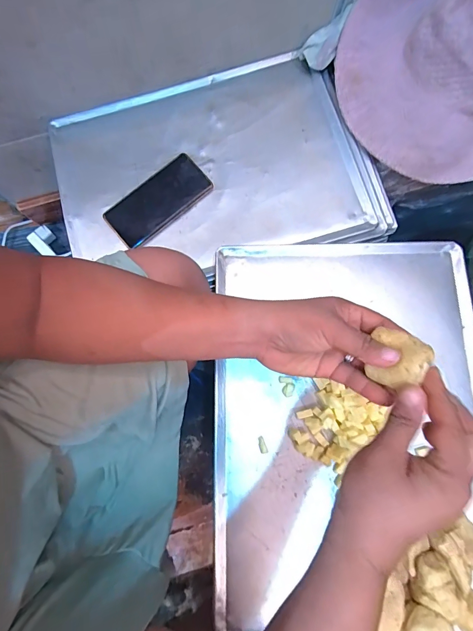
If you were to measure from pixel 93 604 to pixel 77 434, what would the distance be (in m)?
0.16

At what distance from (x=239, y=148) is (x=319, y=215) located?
0.535 ft

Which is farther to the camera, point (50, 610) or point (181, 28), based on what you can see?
point (181, 28)

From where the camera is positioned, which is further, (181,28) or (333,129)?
(333,129)

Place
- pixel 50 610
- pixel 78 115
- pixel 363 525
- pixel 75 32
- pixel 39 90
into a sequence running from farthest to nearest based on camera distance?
pixel 78 115, pixel 39 90, pixel 75 32, pixel 50 610, pixel 363 525

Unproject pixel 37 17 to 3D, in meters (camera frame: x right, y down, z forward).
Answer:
(-0.243, -0.364, 0.370)

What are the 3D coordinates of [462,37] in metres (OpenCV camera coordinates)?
(0.278, -0.344, 0.416)

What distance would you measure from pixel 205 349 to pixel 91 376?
139 millimetres

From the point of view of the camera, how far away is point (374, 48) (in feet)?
1.53

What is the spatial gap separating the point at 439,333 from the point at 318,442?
20.8cm

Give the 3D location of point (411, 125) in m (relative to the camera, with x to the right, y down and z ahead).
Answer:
(0.245, -0.269, 0.479)

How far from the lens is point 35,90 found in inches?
18.26

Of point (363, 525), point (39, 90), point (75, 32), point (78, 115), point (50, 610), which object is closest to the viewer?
point (363, 525)

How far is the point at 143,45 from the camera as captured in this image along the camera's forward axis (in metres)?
0.45

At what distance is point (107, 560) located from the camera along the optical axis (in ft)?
1.35

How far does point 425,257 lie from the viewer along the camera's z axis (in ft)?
1.52

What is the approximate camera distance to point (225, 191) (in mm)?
514

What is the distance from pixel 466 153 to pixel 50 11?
0.59 m

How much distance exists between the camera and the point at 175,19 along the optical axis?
0.42 metres

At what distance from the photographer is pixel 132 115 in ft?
1.73

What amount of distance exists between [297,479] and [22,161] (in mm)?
679

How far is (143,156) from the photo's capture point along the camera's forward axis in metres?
0.51

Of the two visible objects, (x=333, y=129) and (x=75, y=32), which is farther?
(x=333, y=129)
